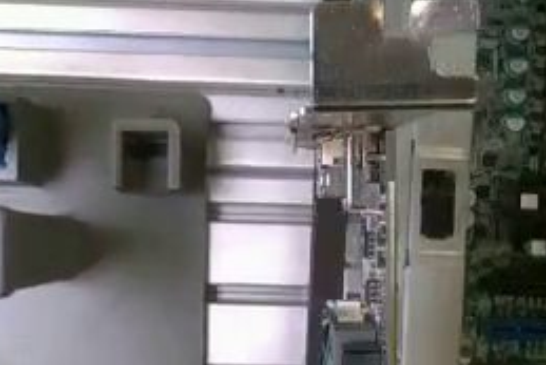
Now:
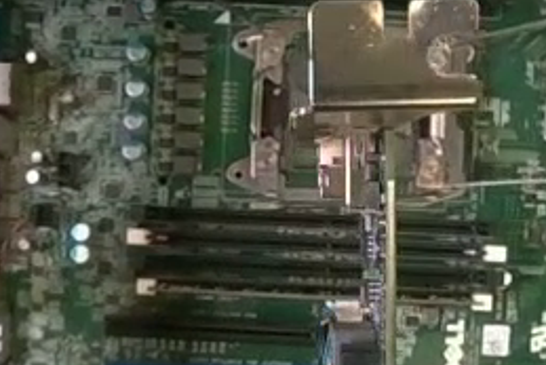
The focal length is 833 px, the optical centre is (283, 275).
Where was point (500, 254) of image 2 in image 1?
out of view
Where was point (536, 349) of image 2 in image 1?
out of view
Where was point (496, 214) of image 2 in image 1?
out of view
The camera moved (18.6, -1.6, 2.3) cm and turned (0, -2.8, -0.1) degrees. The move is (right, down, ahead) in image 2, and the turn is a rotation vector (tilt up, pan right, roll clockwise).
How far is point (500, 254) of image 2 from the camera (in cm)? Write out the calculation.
In image 1: out of view, so can't triangulate
Depth by eye ~ 33.6 cm
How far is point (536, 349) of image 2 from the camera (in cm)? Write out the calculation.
In image 1: out of view, so can't triangulate
Depth by eye ~ 35.6 cm
